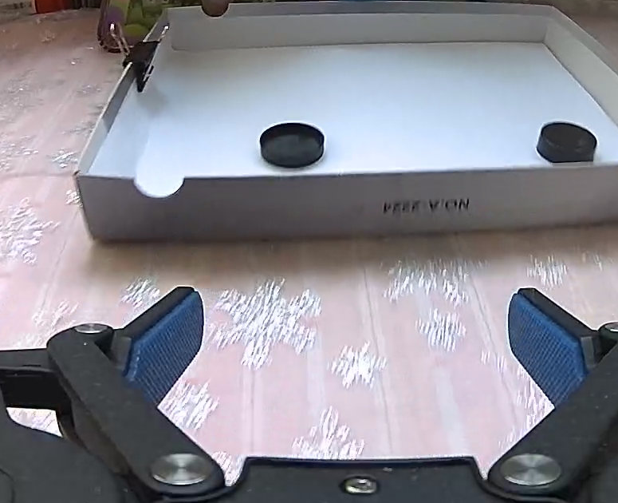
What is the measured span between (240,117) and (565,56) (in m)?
0.247

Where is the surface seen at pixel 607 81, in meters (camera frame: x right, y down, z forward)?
(0.195, -0.107, 0.343)

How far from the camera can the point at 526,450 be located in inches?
2.59

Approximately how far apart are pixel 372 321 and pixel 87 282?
0.120m

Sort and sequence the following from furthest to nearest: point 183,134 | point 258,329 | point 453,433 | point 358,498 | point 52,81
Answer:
point 52,81 > point 183,134 > point 258,329 > point 453,433 > point 358,498

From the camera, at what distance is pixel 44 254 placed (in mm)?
253

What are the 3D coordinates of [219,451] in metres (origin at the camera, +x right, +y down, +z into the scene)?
(-0.029, 0.066, 0.186)

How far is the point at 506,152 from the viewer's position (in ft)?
1.026

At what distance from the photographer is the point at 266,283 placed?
242mm

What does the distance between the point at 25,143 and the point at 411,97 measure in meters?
0.240

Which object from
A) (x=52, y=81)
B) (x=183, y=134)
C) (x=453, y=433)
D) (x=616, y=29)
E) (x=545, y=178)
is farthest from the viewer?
(x=616, y=29)

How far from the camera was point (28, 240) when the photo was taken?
259mm

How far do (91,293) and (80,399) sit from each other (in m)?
0.168

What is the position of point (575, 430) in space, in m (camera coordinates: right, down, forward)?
(0.033, 0.024, 0.068)

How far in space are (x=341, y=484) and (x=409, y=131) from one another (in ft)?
0.942

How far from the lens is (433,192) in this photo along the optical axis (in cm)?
24.6

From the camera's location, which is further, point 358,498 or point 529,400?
point 529,400

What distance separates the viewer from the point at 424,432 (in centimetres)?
18.9

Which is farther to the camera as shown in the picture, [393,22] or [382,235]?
[393,22]

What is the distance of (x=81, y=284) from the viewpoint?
24.0cm

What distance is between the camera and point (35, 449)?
0.065m

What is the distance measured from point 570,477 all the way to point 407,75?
35.6cm

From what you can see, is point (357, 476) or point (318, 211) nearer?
point (357, 476)
